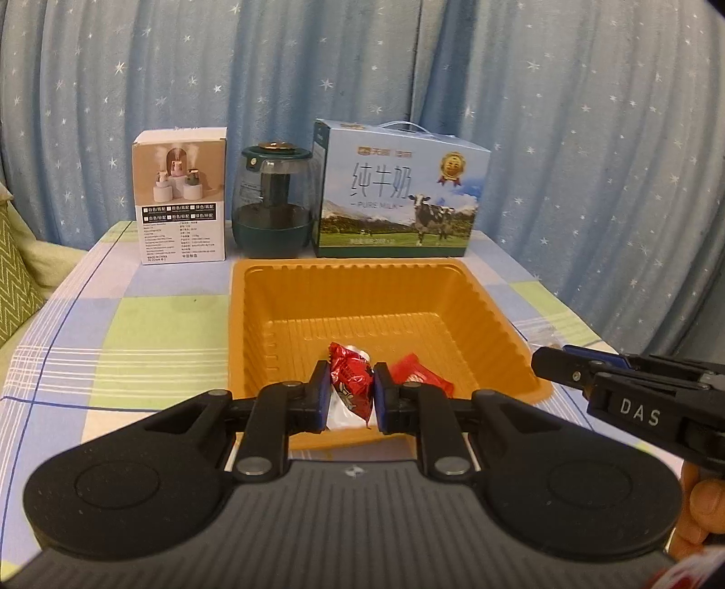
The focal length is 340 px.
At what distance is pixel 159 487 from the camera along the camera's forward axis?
47 mm

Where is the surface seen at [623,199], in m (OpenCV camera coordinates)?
(0.806, -0.259, 0.750)

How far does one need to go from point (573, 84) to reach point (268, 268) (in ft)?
2.611

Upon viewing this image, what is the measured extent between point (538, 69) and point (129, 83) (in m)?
0.988

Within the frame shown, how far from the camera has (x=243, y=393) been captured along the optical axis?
220 millimetres

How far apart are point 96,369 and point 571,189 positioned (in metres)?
0.991

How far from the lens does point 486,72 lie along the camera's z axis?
57.2 centimetres

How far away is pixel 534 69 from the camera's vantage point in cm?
57.2

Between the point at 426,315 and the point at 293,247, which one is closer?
the point at 426,315

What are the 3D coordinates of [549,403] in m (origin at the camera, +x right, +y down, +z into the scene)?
(0.224, 0.135, 0.325)

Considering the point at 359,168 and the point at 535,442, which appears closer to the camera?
the point at 535,442

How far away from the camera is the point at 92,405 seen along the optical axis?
0.774 ft

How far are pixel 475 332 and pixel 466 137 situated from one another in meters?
0.473

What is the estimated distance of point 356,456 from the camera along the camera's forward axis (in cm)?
25.8

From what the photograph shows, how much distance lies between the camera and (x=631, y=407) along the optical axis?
9.1 cm

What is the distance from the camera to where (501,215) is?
76.4 cm

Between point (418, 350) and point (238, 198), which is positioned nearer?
point (418, 350)

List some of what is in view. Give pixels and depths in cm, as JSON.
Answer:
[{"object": "blue milk carton", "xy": [399, 190], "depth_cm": 50.1}, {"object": "orange plastic tray", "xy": [480, 299], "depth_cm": 36.2}, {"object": "white humidifier box", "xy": [181, 200], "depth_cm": 41.4}, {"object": "red-and-white snack packet", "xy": [351, 378], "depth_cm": 14.0}, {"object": "checked tablecloth", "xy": [136, 335], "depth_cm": 32.3}, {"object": "dark green humidifier", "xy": [272, 204], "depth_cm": 45.2}]
